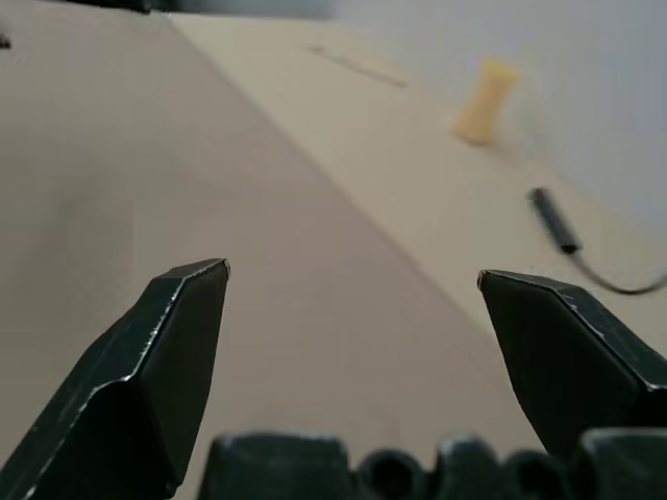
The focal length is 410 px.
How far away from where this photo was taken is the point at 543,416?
2.97 inches

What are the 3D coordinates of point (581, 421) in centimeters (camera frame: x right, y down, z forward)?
(4.1, 2.8, 6.7)

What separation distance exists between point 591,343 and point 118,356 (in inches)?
2.83

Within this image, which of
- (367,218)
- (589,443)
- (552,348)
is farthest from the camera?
(367,218)

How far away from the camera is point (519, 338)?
0.084 meters

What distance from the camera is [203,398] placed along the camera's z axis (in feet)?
0.258

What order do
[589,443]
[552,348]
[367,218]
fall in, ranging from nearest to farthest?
[589,443] < [552,348] < [367,218]

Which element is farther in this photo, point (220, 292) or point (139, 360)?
point (220, 292)

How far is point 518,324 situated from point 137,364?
0.071 m

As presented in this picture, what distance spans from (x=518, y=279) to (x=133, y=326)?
2.91 inches

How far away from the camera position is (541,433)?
77 millimetres

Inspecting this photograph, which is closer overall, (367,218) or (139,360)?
(139,360)

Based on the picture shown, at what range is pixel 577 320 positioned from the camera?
0.222ft

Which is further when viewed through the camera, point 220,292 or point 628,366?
point 220,292

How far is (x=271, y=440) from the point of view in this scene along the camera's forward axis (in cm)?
5.5

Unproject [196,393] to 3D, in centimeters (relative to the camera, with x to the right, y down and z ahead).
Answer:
(-2.4, 2.6, 7.4)

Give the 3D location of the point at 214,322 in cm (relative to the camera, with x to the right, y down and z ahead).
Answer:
(-2.5, 1.6, 8.9)

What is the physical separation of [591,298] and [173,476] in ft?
0.252

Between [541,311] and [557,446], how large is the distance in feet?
0.077

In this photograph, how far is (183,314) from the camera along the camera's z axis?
70 mm

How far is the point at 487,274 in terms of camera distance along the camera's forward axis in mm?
100

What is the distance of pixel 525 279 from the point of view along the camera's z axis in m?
0.085
